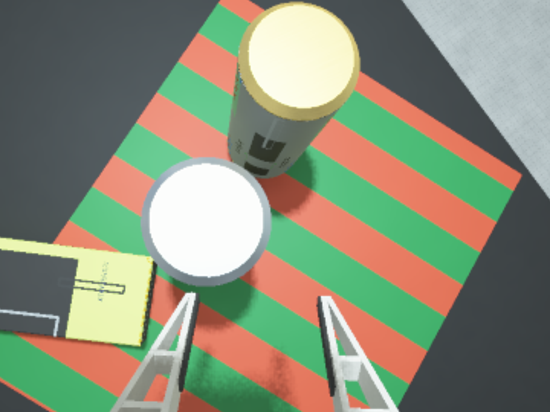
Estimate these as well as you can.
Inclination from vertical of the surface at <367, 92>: 90 deg
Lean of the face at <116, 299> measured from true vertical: 90 deg
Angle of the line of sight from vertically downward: 11 deg
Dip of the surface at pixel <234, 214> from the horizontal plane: 0 deg
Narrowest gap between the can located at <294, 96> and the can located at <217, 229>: 2.7 cm
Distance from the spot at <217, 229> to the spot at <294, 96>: 6.4 cm
